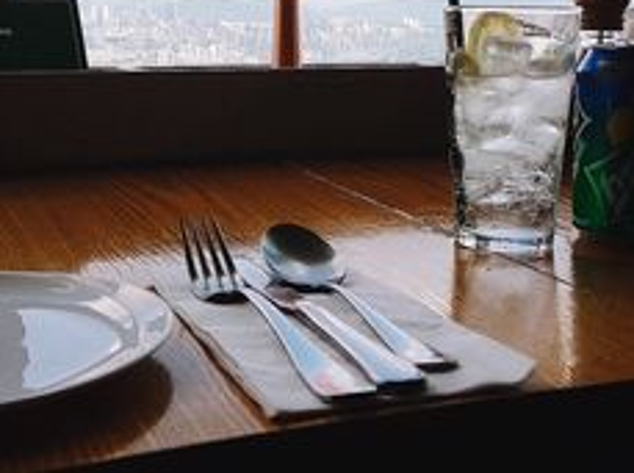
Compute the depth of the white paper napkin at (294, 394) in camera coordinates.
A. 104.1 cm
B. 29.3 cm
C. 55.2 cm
C.
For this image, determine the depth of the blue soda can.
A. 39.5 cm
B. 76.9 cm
B.
